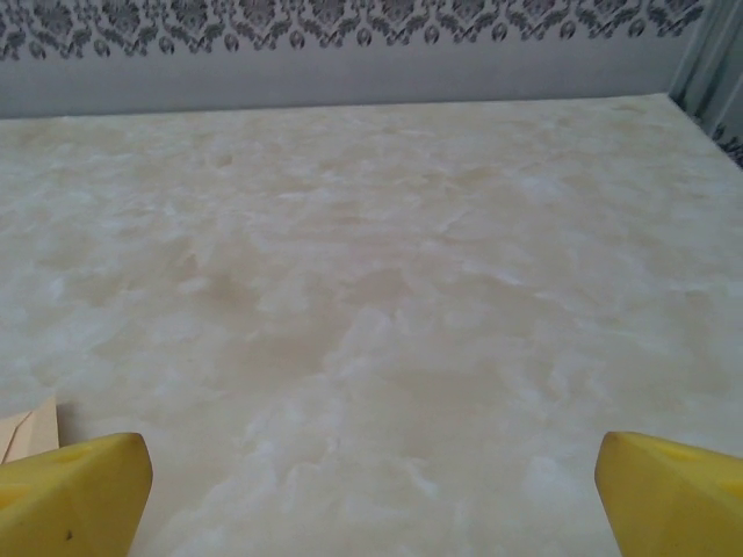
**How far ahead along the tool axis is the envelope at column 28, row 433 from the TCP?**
8.1 cm from the fingertips.

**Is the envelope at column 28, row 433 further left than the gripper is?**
yep

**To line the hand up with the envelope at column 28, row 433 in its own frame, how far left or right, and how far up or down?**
You'd move 15.0 cm left and 7.2 cm down.

